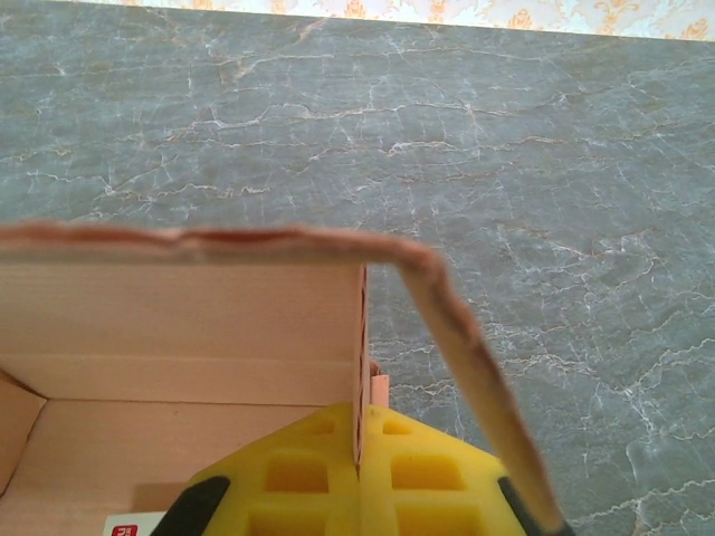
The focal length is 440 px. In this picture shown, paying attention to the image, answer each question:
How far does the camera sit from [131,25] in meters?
0.363

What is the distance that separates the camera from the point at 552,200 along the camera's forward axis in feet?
0.818

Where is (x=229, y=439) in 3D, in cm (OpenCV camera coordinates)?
(-4.7, 6.2, 15.3)

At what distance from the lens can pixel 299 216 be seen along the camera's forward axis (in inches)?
9.62

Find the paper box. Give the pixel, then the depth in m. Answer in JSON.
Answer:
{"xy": [190, 324], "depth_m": 0.107}

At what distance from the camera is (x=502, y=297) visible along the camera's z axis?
214 millimetres

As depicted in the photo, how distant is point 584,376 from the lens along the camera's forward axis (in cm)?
19.2

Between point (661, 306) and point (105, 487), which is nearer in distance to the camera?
point (105, 487)

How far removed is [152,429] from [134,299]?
8.1cm

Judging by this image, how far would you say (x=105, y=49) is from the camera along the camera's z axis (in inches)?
13.48

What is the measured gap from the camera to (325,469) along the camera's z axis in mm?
70

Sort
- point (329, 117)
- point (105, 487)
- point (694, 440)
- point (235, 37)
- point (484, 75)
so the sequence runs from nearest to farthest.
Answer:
1. point (105, 487)
2. point (694, 440)
3. point (329, 117)
4. point (484, 75)
5. point (235, 37)

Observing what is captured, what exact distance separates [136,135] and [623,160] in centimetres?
31.0

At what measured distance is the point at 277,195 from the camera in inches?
9.97

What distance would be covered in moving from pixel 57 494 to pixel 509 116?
0.306 meters

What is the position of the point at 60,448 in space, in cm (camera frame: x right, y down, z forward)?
(-10.8, 6.6, 15.6)

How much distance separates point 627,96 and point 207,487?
350mm

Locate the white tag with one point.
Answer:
[134,526]

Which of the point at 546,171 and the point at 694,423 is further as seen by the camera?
the point at 546,171
